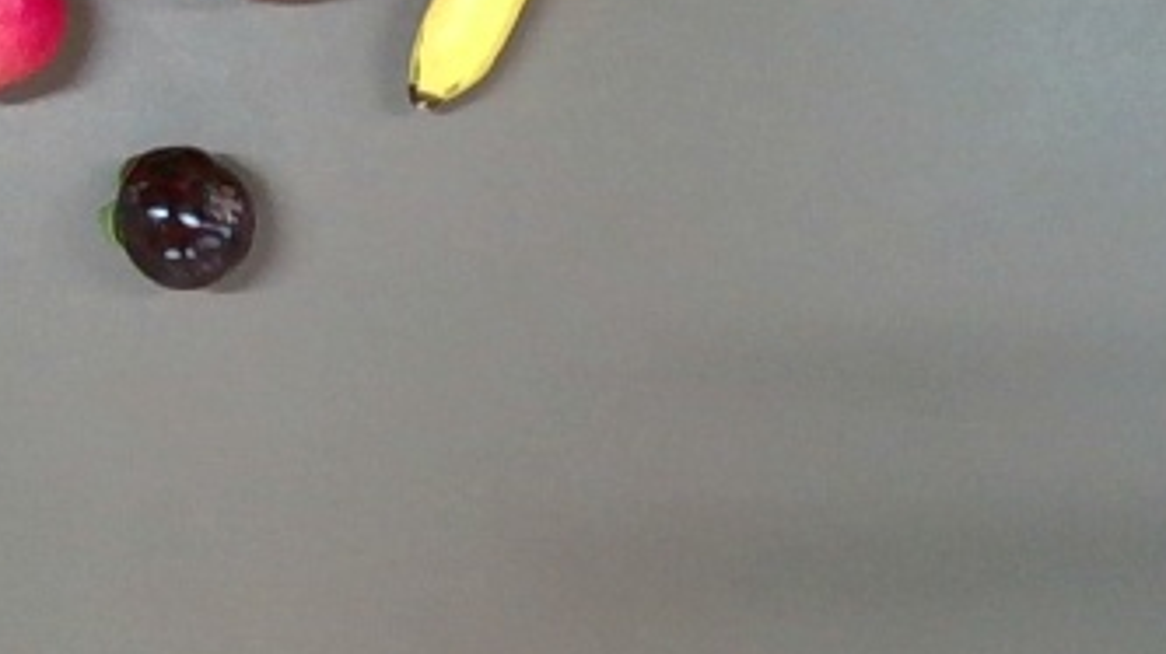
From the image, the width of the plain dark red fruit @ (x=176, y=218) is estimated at 60 millimetres.
